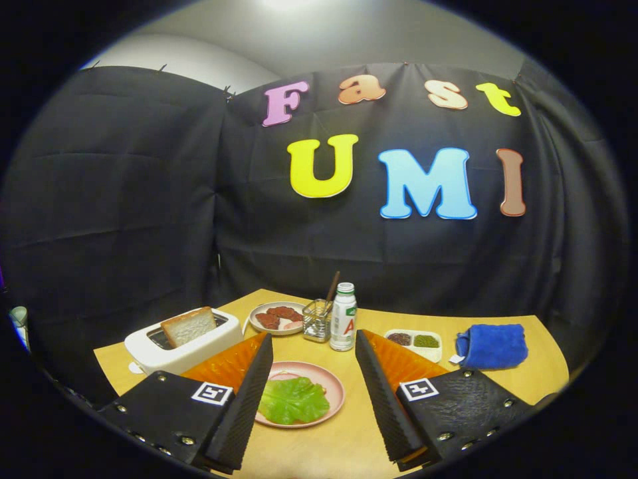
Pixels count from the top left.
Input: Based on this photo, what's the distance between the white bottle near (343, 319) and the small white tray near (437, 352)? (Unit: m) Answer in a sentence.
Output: The distance from the white bottle near (343, 319) to the small white tray near (437, 352) is 0.252 metres.
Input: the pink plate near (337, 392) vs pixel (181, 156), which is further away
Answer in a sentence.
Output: Between the pink plate near (337, 392) and pixel (181, 156), the greater distance from the camera belongs to pixel (181, 156).
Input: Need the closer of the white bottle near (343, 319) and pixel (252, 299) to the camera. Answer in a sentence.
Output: The white bottle near (343, 319) and pixel (252, 299) differ in depth, and the closer of them is the white bottle near (343, 319).
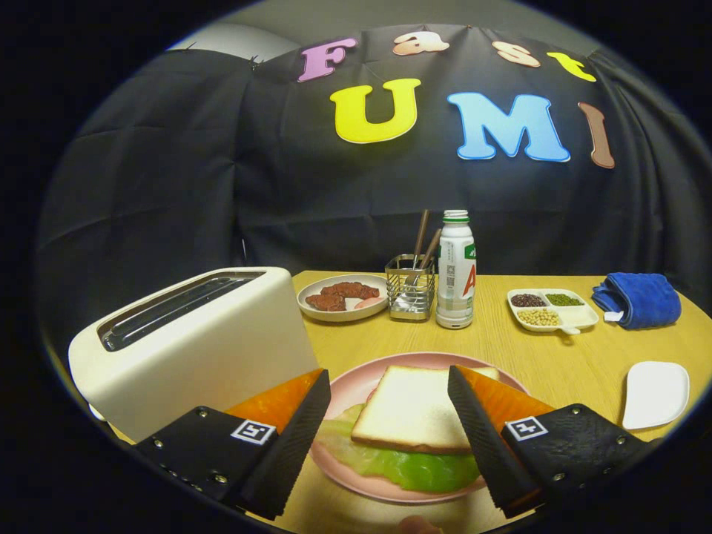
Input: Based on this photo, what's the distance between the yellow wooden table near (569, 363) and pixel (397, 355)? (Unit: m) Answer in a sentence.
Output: The distance from the yellow wooden table near (569, 363) to pixel (397, 355) is 0.229 metres.
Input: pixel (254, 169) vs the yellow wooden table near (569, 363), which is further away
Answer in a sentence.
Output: Between pixel (254, 169) and the yellow wooden table near (569, 363), the greater distance from the camera belongs to pixel (254, 169).
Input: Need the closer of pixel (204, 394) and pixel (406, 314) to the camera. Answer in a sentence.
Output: Pixel (204, 394) and pixel (406, 314) differ in depth, and the closer of them is pixel (204, 394).
